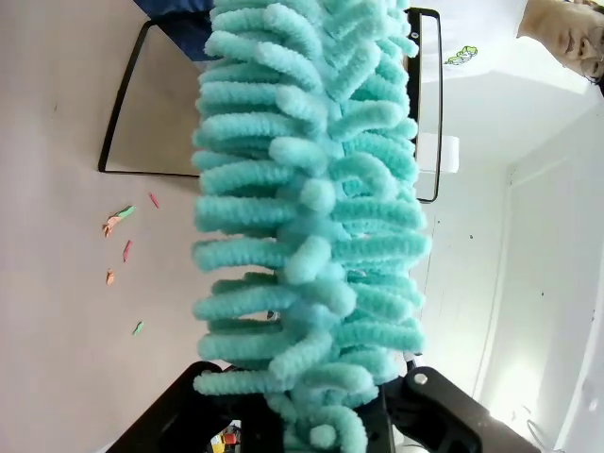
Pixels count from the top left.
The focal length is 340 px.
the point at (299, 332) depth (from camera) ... 8.7 centimetres.
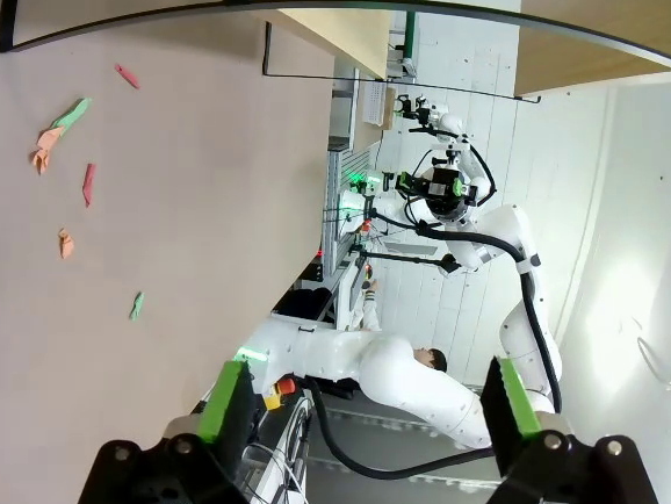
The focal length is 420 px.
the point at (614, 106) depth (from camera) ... 203.6 centimetres.
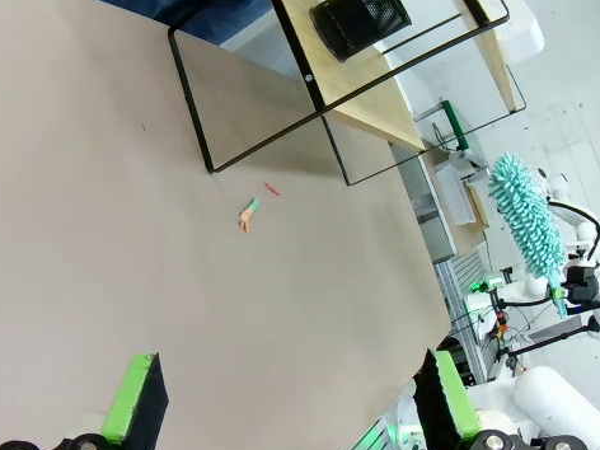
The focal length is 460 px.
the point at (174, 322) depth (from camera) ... 41.6 centimetres.
